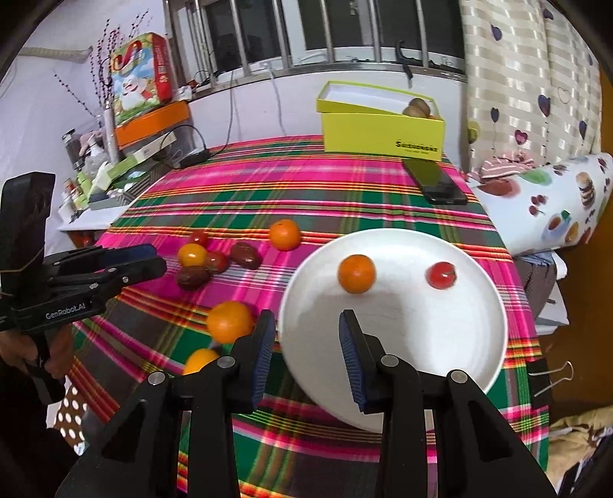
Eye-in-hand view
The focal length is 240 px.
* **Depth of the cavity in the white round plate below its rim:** 23 millimetres
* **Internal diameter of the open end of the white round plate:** 182 millimetres
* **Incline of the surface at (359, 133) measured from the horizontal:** 87°
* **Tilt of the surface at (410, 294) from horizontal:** 1°
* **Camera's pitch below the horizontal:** 42°
